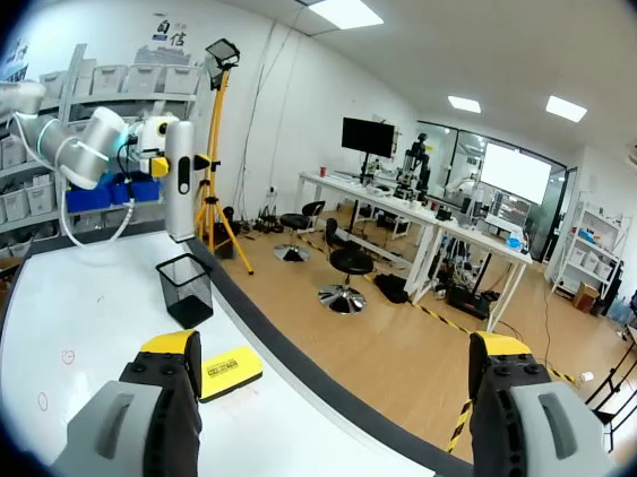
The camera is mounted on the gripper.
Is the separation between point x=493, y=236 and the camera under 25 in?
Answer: no
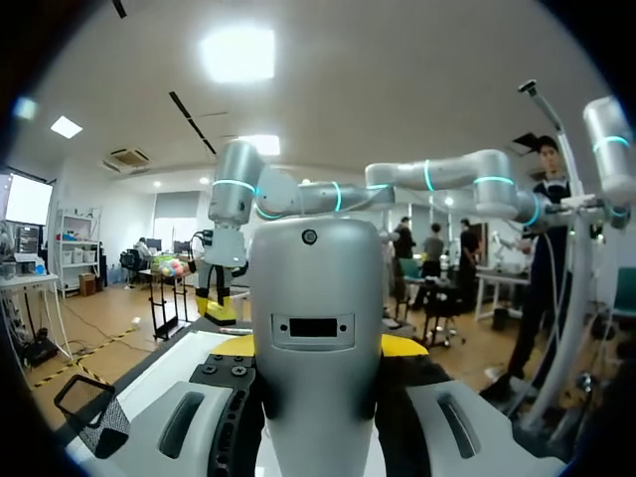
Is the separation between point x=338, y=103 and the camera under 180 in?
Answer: yes
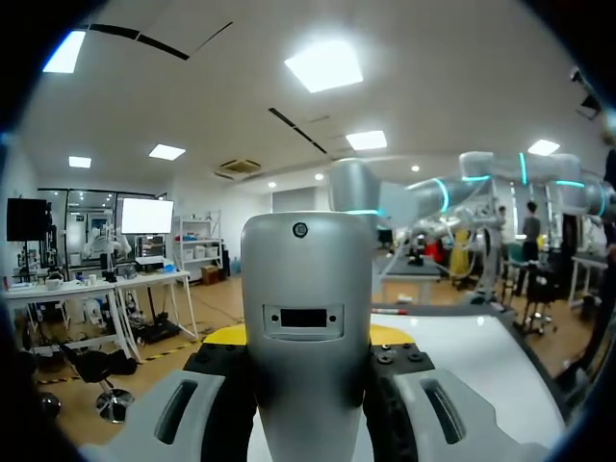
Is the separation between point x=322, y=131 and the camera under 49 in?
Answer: no
